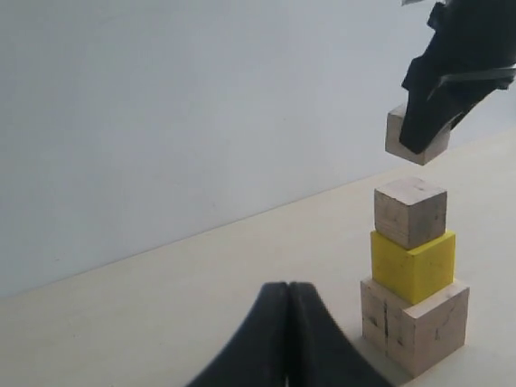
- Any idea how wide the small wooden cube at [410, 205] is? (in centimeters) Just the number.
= 6.8
